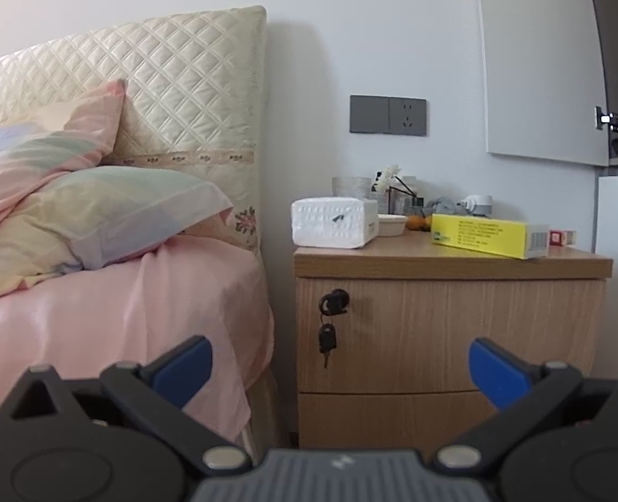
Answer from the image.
> Camera-to-nightstand at x=451, y=320 range, in mm? Digits only.
421
> Camera-to-bed at x=96, y=320 range, in mm? Digits only.
264
> Camera-to-pixel x=361, y=81 range, in mm? Digits only.
808
> Camera-to-key at x=327, y=339 range, in mm? Digits only.
412
